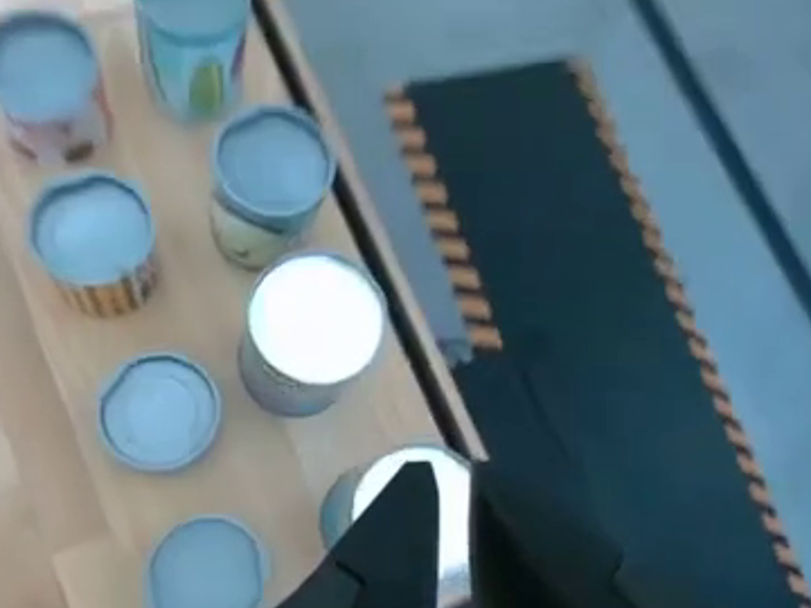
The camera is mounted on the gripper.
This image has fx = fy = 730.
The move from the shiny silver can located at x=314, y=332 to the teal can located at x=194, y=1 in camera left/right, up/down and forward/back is 6.9 centimetres to the left, 18.2 centimetres up and 4.6 centimetres forward.
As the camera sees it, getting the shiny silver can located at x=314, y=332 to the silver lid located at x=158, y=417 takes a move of 8.6 centimetres to the left, 4.4 centimetres down and 4.3 centimetres forward.
